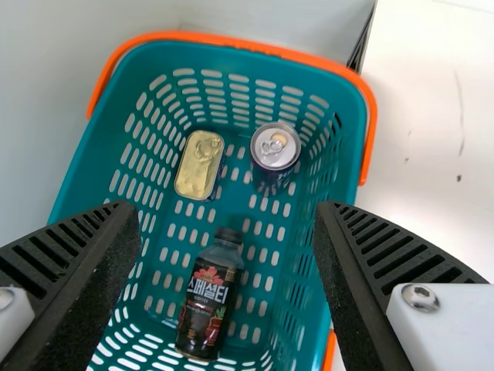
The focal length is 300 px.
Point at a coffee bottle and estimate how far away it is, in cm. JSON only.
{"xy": [208, 299], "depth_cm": 37.2}
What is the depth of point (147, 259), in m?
0.448
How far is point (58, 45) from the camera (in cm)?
33.6
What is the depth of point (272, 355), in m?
0.357
